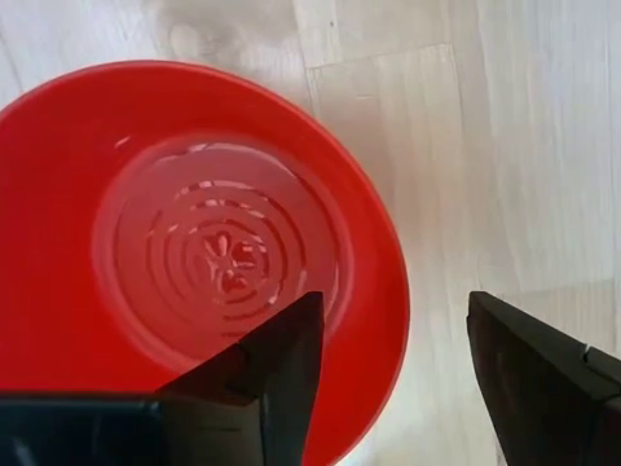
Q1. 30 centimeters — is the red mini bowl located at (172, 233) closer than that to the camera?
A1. Yes

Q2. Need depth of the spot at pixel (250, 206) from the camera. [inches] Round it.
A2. Roughly 6 inches.

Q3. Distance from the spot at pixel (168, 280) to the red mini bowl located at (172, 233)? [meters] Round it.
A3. 0.02 meters

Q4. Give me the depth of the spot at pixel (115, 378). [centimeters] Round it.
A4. The spot at pixel (115, 378) sits about 15 centimeters away.

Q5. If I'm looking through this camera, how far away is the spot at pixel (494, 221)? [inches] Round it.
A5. It's roughly 6 inches from the lens.

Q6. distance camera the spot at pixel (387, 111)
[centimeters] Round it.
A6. It's roughly 14 centimeters from the lens.

